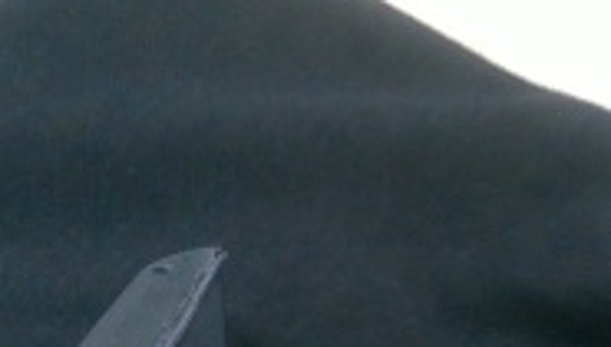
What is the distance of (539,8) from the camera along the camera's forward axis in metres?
0.178

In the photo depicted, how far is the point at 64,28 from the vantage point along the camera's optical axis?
18.3 cm

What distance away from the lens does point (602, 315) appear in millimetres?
116

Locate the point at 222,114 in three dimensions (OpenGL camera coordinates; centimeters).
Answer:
(-1.8, 1.3, -16.5)

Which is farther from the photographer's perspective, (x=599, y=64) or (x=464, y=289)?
(x=599, y=64)

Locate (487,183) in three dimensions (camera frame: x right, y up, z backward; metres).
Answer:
(0.036, -0.002, -0.142)

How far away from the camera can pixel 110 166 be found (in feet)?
0.521

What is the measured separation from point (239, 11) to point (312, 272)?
76 mm

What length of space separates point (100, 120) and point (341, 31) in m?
0.059

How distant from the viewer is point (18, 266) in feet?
0.469

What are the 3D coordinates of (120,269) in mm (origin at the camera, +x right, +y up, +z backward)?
(-36, -19, -141)

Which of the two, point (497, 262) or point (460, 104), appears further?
point (460, 104)

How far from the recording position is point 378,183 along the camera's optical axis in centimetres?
14.7

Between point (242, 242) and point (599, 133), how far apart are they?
75 millimetres

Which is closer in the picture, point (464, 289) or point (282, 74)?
point (464, 289)

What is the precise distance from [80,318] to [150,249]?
0.020 meters

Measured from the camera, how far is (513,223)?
0.135 metres

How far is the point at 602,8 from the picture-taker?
0.574ft

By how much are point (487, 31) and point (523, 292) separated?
7.6 centimetres

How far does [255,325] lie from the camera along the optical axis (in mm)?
128

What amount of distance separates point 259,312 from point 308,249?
0.017 metres
